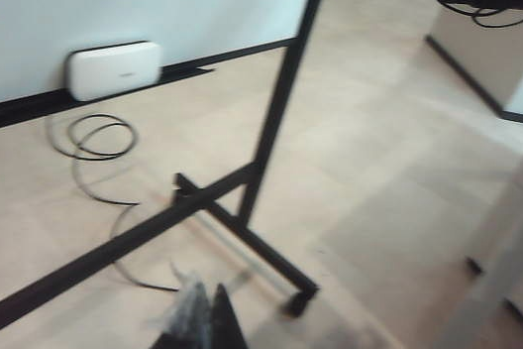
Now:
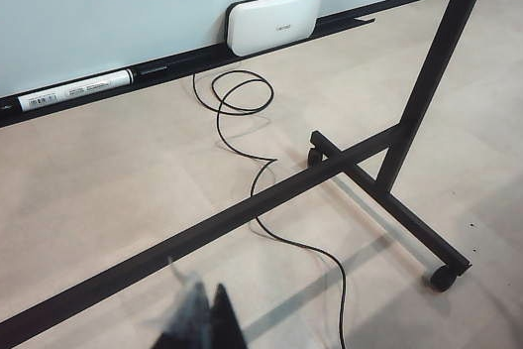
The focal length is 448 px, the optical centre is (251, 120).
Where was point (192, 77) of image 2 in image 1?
[44, 123]
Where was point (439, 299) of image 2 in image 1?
[294, 325]
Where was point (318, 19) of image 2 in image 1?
[162, 67]
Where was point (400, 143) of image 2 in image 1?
[254, 179]
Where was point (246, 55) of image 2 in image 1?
[88, 100]
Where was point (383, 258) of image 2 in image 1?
[244, 292]
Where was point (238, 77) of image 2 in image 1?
[97, 122]
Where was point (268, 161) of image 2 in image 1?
[130, 205]
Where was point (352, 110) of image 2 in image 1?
[214, 151]
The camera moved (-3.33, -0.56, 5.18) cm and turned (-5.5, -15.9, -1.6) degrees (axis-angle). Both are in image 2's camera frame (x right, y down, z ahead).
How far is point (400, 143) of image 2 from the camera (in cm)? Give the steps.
In image 1: (254, 179)
Lens distortion: small
Without the rotation = (254, 179) rotated by (5.5, 15.9, 1.6) degrees = (380, 139)
Shift in x = 380 - 400 = -20 px
Pixels from centre = 380 - 251 = 129 px
Depth = (focal length · move right - pixels from centre · move ahead) / shift = (448 · (-3.33) - 129 · 5.18) / (-20) = (-1491.84 - 668.22) / (-20) = -2160.06 / (-20) = 108.0 cm
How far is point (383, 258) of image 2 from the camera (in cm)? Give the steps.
In image 1: (244, 292)
Lens distortion: small
Without the rotation = (244, 292) rotated by (5.5, 15.9, 1.6) degrees = (365, 250)
Shift in x = 365 - 383 = -18 px
Pixels from centre = 365 - 251 = 114 px
Depth = (focal length · move right - pixels from centre · move ahead) / shift = (448 · (-3.33) - 114 · 5.18) / (-18) = (-1491.84 - 590.52) / (-18) = -2082.36 / (-18) = 115.7 cm
